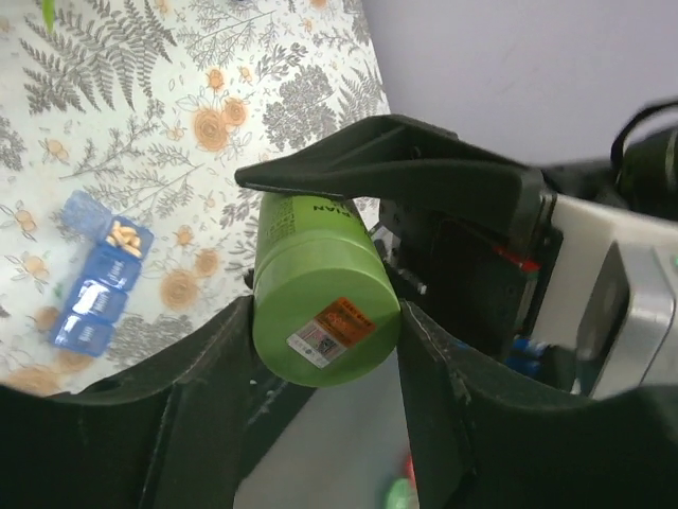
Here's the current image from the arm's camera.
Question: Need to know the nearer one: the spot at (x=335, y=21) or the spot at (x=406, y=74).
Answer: The spot at (x=335, y=21) is the nearer one.

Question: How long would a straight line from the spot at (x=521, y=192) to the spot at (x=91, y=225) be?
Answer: That's roughly 31.5 centimetres.

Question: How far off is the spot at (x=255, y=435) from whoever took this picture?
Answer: The spot at (x=255, y=435) sits about 49.6 centimetres away.

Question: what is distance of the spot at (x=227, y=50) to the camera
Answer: That's 45.3 centimetres.

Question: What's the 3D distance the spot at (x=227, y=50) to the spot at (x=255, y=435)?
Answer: I'd say 44.3 centimetres.

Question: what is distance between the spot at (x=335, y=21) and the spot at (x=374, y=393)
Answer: Approximately 58.2 centimetres.

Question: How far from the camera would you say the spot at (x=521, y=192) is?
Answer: Close to 13.0 centimetres.

